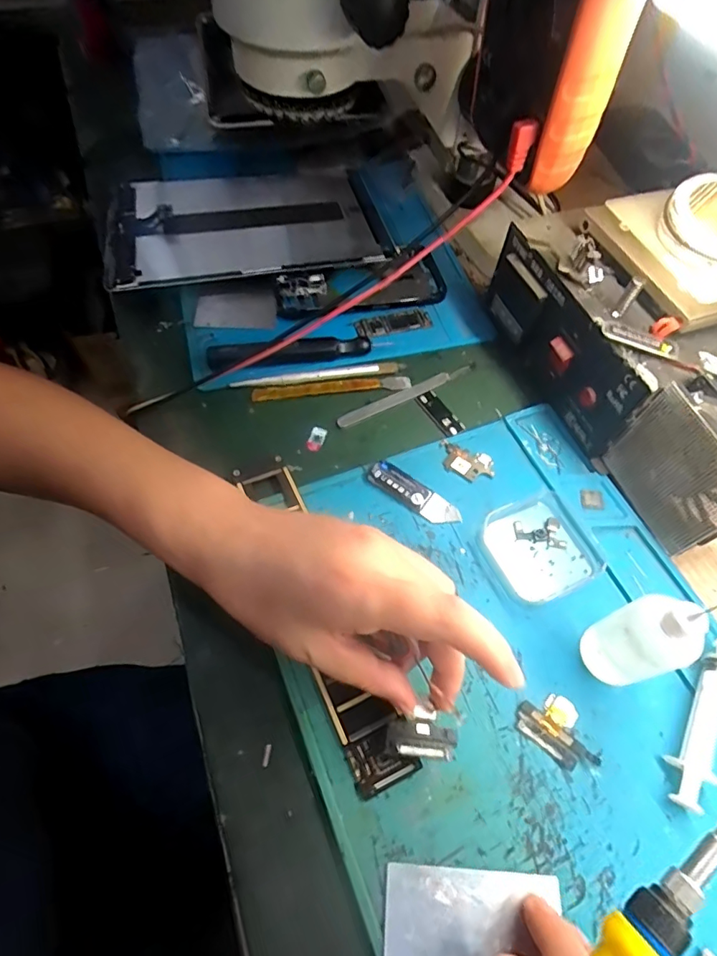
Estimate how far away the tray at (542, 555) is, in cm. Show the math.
Opposite edges: (505, 506), (568, 593)
Real span parallel to the image plane ≈ 6.8 cm
Span in pixels = sqrt((568 - 505)^2 + (593 - 506)^2) = 107 px
Focal length ≈ 500 px
Depth = focal length * real span / span in pixels = 500 * 6.8 / 107 = 31.8 cm
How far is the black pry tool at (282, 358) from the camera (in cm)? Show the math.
Opposite edges: (206, 360), (371, 344)
Real span parallel to the image plane ≈ 12.6 cm
Span in pixels = sqrt((371 - 206)^2 + (360 - 344)^2) = 166 px
Depth = focal length * real span / span in pixels = 500 * 12.6 / 166 = 38.0 cm
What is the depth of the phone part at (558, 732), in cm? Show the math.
Opposite edges: (553, 694), (590, 766)
Real span parallel to the image plane ≈ 4.3 cm
Span in pixels = sqrt((590 - 553)^2 + (766 - 694)^2) = 81 px
Depth = focal length * real span / span in pixels = 500 * 4.3 / 81 = 26.5 cm
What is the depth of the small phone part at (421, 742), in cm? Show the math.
Opposite edges: (386, 735), (456, 745)
Real span parallel to the image plane ≈ 3.4 cm
Span in pixels = sqrt((456 - 386)^2 + (745 - 735)^2) = 71 px
Depth = focal length * real span / span in pixels = 500 * 3.4 / 71 = 23.9 cm
